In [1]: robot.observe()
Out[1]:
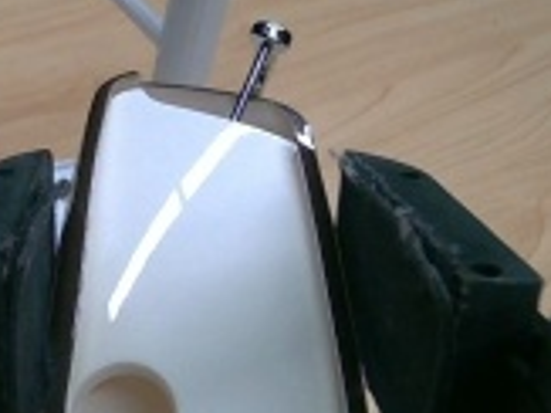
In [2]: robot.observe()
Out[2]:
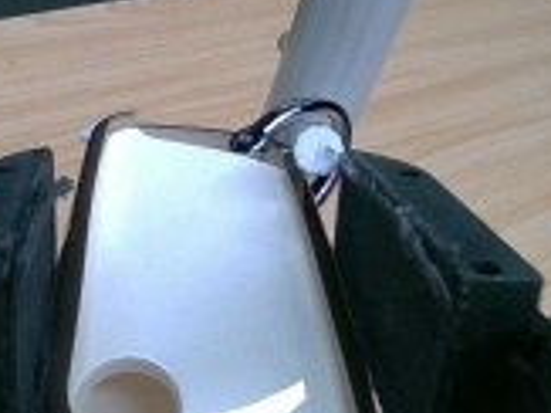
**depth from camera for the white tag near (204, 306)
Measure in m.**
0.095

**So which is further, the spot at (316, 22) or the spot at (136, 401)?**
spot at (316, 22)

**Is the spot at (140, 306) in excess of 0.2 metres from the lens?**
nope

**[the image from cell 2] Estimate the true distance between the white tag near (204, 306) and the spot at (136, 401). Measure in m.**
0.016

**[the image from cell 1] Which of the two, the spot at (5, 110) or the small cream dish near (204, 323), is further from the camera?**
spot at (5, 110)

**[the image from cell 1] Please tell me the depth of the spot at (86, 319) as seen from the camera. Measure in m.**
0.086

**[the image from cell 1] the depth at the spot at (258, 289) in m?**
0.094

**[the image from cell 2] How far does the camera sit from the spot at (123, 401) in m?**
0.083

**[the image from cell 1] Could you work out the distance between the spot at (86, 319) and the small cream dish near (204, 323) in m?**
0.014

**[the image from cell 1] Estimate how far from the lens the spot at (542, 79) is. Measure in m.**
0.454

